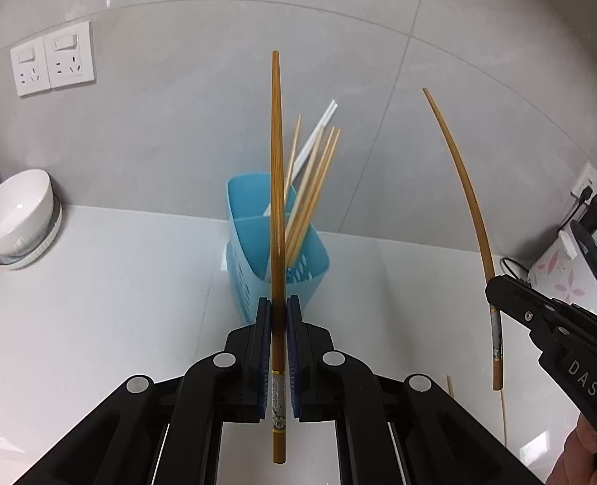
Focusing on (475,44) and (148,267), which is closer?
(475,44)

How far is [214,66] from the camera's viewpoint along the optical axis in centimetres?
26.6

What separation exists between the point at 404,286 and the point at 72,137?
0.59 meters

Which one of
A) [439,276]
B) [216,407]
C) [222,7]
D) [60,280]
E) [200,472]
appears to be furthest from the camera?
[439,276]

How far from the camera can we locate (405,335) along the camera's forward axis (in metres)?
0.38

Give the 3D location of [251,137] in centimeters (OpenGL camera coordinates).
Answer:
(-6.0, 13.8, -34.3)

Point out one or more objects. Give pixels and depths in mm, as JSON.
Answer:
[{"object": "glossy white countertop", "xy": [107, 332], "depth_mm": 287}, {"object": "blue utensil holder", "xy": [305, 256], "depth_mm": 314}]

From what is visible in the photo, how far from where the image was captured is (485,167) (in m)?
0.37

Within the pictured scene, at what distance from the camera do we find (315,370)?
0.08 meters

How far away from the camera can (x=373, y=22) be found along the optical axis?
0.23 metres

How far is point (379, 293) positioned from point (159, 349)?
328 mm

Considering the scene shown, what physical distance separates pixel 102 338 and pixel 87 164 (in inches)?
10.90

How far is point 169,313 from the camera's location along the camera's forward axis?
0.33 m

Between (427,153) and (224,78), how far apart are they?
11.65 inches

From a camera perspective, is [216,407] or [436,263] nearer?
[216,407]

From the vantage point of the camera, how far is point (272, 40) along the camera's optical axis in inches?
9.77

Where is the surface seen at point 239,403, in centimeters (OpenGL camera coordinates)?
(-1.6, -4.4, -6.6)

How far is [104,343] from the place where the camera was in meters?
0.28
